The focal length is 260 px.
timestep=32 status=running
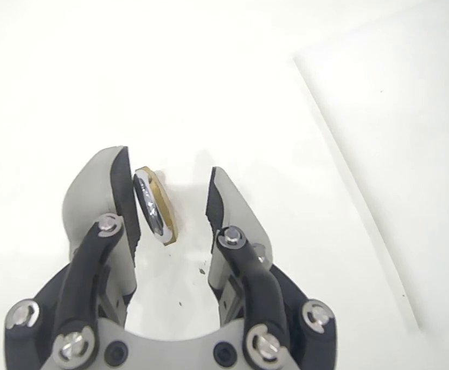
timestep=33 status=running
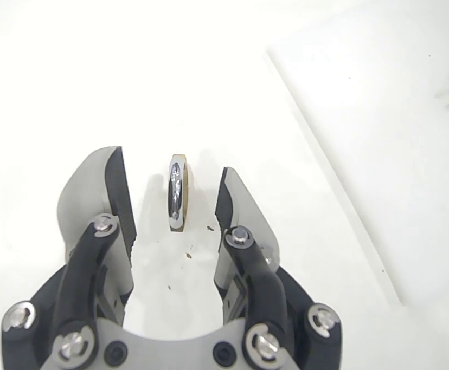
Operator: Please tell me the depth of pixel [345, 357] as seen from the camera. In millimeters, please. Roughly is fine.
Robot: Measured from the camera, pixel [345, 357] is 183 mm away.
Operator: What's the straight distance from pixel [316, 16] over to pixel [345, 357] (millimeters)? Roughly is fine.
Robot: Taking depth into account, pixel [316, 16] and pixel [345, 357] are 239 mm apart.
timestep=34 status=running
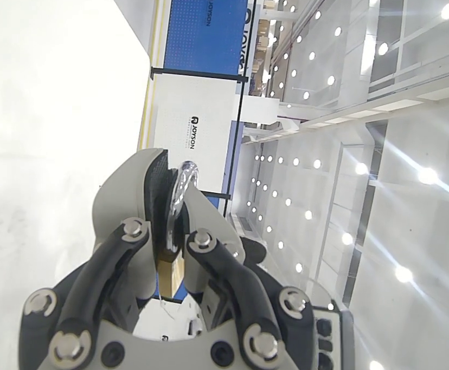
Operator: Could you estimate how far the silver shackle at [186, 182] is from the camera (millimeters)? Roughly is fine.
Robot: From the lens, the silver shackle at [186, 182] is about 117 mm away.
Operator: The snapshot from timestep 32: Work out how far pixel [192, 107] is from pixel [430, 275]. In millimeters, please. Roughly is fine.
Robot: The distance from pixel [192, 107] to pixel [430, 275] is 189 mm.
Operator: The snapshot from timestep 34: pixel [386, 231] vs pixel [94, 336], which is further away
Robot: Of pixel [386, 231] and pixel [94, 336], the more distant from the viewpoint is pixel [386, 231].
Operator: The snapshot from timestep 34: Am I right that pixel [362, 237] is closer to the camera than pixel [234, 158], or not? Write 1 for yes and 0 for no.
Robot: 0
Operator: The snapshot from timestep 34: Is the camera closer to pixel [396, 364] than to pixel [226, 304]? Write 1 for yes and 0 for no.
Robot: 0
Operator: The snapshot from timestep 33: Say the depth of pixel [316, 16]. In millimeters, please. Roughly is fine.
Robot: The z-distance from the camera to pixel [316, 16] is 197 mm.
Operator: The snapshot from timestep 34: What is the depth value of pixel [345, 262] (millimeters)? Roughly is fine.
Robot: Pixel [345, 262] sits 5160 mm from the camera.
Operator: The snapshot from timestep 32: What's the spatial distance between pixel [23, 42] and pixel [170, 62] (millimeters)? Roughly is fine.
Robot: From pixel [23, 42] to pixel [170, 62] it is 119 mm.
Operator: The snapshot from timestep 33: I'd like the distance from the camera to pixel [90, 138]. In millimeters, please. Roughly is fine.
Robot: The z-distance from the camera to pixel [90, 138] is 177 mm.
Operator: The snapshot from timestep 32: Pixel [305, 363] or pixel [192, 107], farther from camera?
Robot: Seen from the camera, of pixel [305, 363] and pixel [192, 107] the further one is pixel [192, 107].
